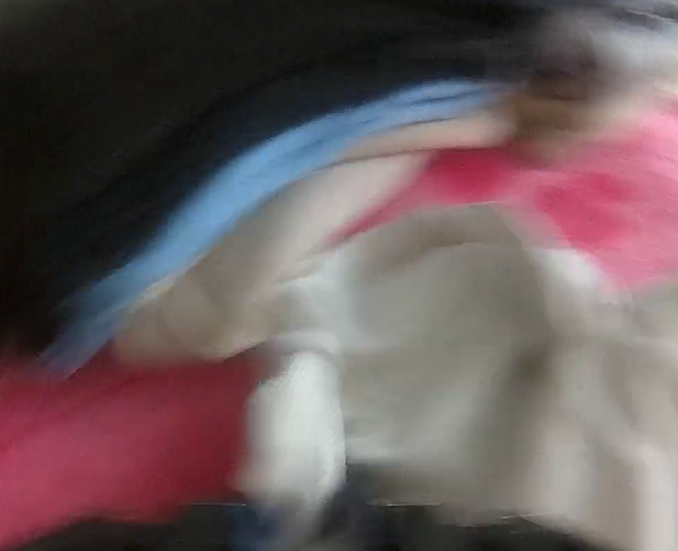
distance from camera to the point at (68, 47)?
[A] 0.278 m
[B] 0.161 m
B

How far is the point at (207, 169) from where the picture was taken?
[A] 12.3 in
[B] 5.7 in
B

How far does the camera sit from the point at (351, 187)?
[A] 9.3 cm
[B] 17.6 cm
B

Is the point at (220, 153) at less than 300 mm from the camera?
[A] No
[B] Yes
B

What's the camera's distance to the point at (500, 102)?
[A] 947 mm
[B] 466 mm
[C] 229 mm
C

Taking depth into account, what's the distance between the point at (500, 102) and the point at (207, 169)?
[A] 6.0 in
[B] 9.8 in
A

